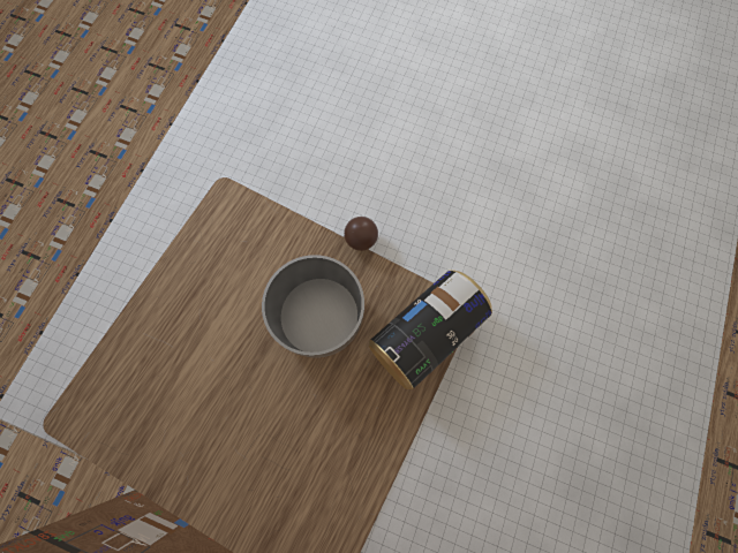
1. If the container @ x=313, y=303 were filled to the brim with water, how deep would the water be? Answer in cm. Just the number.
6.3
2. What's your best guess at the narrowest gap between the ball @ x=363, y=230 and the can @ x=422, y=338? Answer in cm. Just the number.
8.0
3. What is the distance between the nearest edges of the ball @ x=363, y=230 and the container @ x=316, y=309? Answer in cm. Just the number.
3.6
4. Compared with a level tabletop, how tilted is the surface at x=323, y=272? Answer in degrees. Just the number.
84
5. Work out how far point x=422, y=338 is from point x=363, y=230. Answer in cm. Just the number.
13.8
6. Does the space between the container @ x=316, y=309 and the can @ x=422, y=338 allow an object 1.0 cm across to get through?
Yes.
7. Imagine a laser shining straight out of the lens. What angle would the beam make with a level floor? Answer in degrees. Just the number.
74
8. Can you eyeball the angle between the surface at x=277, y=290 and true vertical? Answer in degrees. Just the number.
3
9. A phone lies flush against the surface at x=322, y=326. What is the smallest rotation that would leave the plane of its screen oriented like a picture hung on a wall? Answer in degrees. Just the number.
90
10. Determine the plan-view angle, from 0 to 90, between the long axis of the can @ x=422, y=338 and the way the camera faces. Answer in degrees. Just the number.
45
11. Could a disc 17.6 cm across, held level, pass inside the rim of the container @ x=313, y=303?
No.
